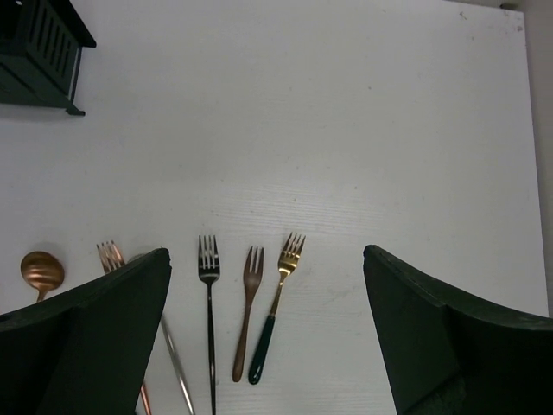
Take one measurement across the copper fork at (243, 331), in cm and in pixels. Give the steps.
True size: about 16.2 cm
Opposite edges: (235, 381), (257, 248)
Size in pixels = sqrt((257 - 235)^2 + (381 - 248)^2) = 135 px
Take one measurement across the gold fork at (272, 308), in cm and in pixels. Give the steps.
True size: about 19.0 cm
Opposite edges: (250, 382), (296, 234)
Size in pixels = sqrt((296 - 250)^2 + (382 - 234)^2) = 155 px
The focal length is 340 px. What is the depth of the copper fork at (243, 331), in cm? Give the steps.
Distance from the camera = focal length * true size / size in pixels = 340 * 16.2 / 135 = 40.8 cm
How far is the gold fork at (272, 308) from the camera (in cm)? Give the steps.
Distance from the camera = focal length * true size / size in pixels = 340 * 19.0 / 155 = 41.7 cm
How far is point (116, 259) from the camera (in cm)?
41.5
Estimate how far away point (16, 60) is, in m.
0.325
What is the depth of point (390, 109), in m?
0.498
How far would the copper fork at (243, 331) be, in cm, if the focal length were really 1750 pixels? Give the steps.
Distance from the camera = focal length * true size / size in pixels = 1750 * 16.2 / 135 = 210.0 cm
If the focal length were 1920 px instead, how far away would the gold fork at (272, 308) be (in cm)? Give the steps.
Distance from the camera = focal length * true size / size in pixels = 1920 * 19.0 / 155 = 235.4 cm
